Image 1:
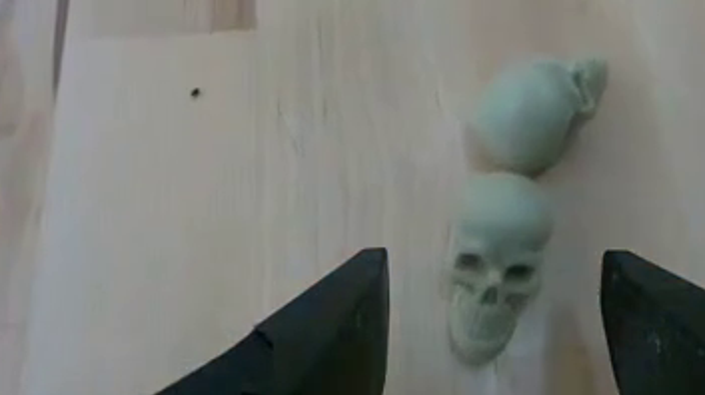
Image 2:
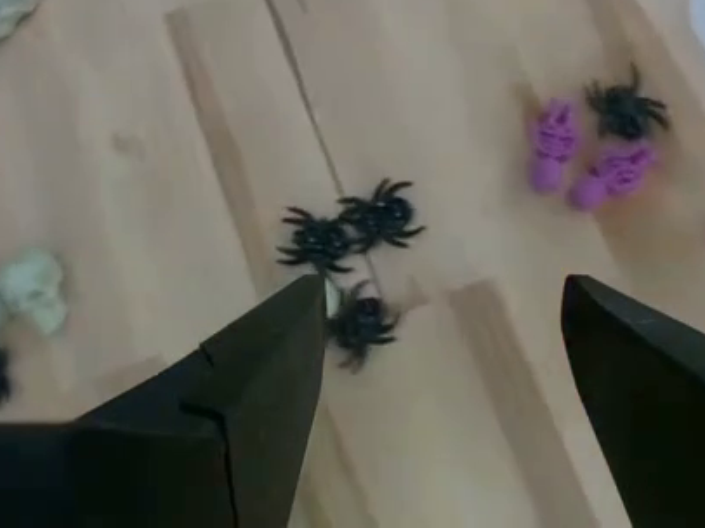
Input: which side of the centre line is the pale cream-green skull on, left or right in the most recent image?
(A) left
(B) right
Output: A
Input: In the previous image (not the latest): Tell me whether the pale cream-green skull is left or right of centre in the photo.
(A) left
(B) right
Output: B
